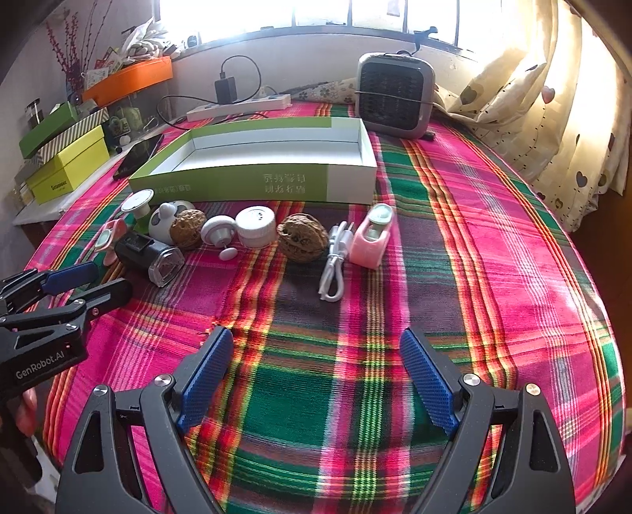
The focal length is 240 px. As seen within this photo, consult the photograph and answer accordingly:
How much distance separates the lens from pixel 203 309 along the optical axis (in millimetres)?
132

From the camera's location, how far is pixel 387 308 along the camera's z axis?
0.13 meters

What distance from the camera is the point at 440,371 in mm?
73

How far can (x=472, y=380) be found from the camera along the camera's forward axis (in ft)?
0.21

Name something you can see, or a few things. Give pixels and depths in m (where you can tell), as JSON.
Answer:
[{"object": "empty green-and-white box", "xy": [253, 182], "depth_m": 0.185}, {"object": "white cable", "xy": [334, 263]}, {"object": "small heater", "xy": [395, 95], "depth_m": 0.270}, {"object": "curtain", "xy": [553, 111]}]

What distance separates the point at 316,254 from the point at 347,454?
10.9cm

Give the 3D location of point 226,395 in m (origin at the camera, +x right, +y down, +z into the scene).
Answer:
(-0.042, 0.062, 0.099)

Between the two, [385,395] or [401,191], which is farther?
[401,191]

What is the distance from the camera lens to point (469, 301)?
0.430 ft

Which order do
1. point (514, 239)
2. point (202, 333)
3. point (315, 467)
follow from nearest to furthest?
point (315, 467), point (202, 333), point (514, 239)

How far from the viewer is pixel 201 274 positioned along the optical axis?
0.15 m

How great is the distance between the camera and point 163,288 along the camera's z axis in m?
0.14

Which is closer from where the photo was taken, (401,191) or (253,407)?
(253,407)

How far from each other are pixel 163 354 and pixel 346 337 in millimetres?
103

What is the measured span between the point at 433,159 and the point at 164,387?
0.34m

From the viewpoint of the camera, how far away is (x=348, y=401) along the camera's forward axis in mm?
98

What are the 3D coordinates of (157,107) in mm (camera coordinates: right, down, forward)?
(-449, -452, 476)

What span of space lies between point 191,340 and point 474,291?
17.8 cm
